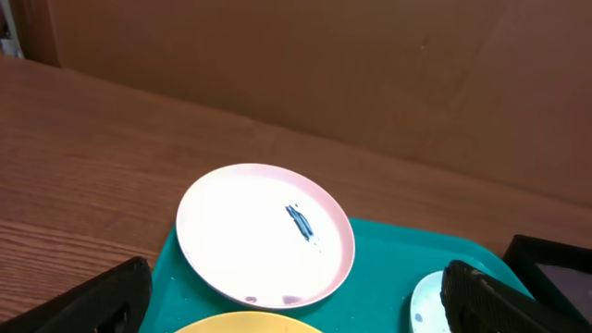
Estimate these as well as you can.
[INFO] claw tip to the tray at <401, 253> distance (m): 0.316
[INFO] the plate at <265, 234> L-R distance from jaws (m; count right as positive): -0.033
[INFO] the plate at <265, 234> ahead of fingertips along the gripper's pointing direction (m): 0.186
